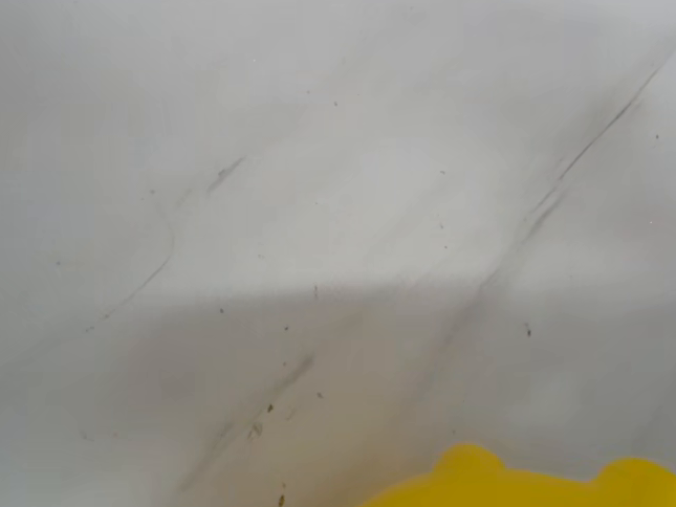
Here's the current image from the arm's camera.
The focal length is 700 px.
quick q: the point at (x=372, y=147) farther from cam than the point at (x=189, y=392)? Yes
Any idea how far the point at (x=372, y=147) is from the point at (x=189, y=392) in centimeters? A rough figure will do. Approximately 8 cm
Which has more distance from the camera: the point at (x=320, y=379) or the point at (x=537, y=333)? The point at (x=537, y=333)
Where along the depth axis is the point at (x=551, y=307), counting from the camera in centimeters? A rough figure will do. Approximately 25 cm
